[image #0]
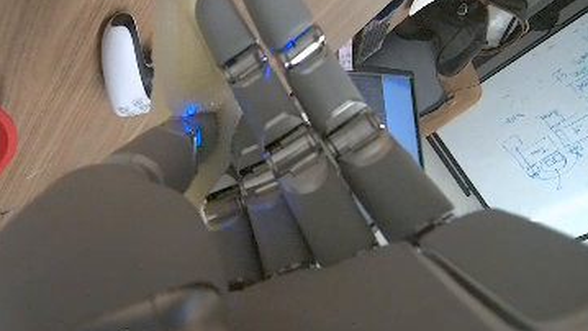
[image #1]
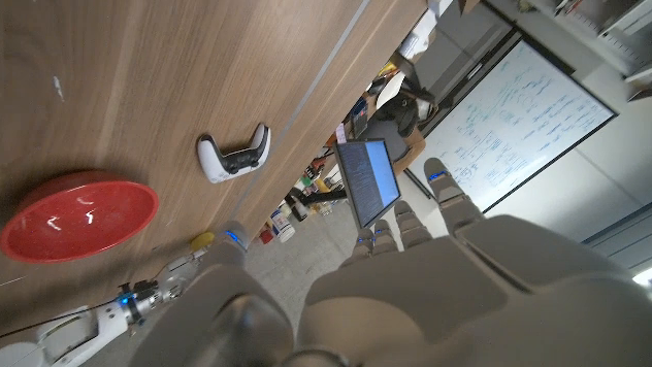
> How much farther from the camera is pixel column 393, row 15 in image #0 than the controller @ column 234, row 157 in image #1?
79.2 cm.
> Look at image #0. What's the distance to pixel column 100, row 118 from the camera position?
About 40.7 cm.
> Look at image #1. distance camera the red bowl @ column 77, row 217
About 36.2 cm.
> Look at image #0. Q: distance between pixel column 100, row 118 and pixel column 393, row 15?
About 107.9 cm.
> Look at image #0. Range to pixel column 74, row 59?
About 30.4 cm.
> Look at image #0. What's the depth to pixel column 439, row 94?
About 195.4 cm.
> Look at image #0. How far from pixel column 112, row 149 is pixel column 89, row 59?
About 19.6 cm.
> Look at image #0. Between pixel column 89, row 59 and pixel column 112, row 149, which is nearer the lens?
Pixel column 89, row 59.
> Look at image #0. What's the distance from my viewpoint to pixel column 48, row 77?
About 30.0 cm.
